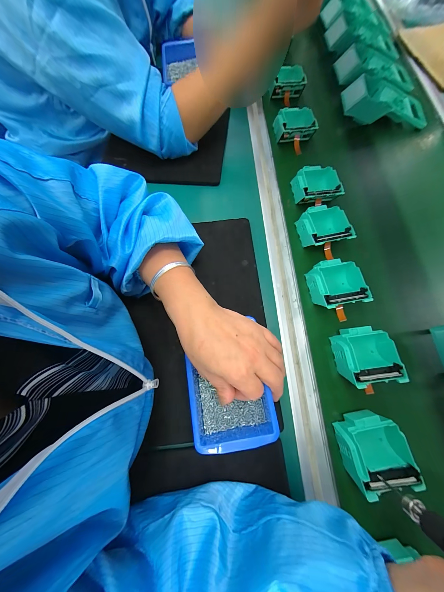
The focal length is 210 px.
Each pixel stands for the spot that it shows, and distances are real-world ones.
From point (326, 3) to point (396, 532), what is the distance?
113.9 cm

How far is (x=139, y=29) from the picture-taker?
17.47 inches

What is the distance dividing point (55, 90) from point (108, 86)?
11.6cm

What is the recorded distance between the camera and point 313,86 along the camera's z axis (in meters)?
0.59

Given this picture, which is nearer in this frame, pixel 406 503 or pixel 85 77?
pixel 406 503

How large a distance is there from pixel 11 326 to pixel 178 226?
7.72 inches

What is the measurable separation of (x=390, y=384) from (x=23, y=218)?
47.6cm

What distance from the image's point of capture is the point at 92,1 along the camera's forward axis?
0.28 meters

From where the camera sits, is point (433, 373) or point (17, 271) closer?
point (17, 271)

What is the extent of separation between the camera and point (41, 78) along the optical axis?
35.5 cm

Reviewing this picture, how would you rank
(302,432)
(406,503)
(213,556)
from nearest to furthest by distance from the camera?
(213,556) → (406,503) → (302,432)

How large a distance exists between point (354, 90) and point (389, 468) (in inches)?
27.46

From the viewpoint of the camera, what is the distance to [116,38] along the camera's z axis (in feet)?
1.00

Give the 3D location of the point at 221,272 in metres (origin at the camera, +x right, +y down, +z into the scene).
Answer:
(0.000, -0.039, 0.355)

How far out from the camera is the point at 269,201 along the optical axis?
0.41m

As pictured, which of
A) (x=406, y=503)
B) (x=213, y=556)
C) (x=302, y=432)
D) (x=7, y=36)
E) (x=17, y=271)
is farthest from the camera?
(x=7, y=36)

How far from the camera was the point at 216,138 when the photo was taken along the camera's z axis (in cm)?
42.2

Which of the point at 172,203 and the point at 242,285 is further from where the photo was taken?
the point at 242,285

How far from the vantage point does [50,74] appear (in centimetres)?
34.2

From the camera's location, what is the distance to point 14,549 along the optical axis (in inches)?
4.82

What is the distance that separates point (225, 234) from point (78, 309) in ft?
0.85

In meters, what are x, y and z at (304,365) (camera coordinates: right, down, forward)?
(0.127, 0.106, 0.322)

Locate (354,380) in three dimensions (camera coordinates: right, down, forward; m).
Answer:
(0.180, 0.115, 0.285)
